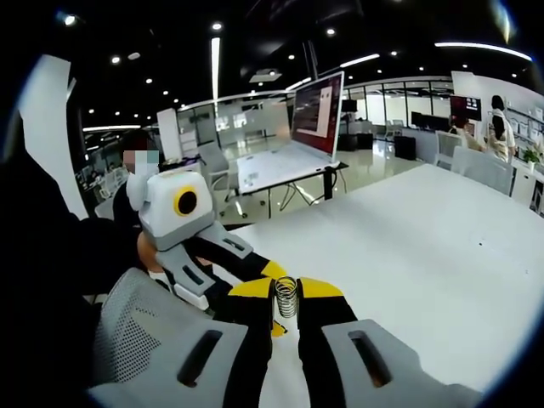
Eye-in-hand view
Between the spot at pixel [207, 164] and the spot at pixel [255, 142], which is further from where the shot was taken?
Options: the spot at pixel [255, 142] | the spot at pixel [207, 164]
the spot at pixel [255, 142]
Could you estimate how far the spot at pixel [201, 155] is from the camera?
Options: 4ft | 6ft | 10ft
6ft
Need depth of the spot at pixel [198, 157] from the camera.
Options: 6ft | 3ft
6ft
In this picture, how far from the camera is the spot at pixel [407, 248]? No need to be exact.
1ft
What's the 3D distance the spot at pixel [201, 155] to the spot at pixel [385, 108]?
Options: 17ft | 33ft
17ft
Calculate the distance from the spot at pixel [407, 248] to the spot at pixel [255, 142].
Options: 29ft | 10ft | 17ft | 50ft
17ft
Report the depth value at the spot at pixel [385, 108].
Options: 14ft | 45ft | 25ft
14ft
